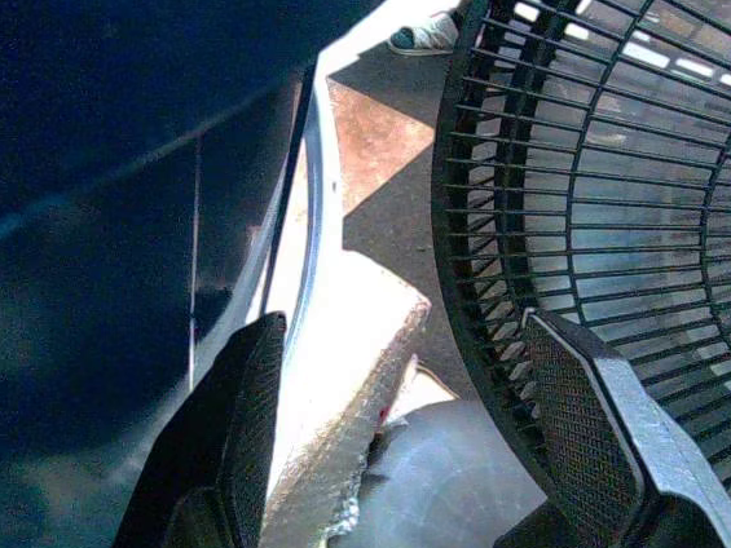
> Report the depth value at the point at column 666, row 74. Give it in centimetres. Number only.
19.1
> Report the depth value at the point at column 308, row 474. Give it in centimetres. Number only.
34.2
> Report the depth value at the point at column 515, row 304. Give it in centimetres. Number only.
24.3
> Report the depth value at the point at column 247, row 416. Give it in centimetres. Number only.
8.1
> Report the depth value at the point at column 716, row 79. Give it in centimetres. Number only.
19.3
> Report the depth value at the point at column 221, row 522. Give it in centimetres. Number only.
7.0
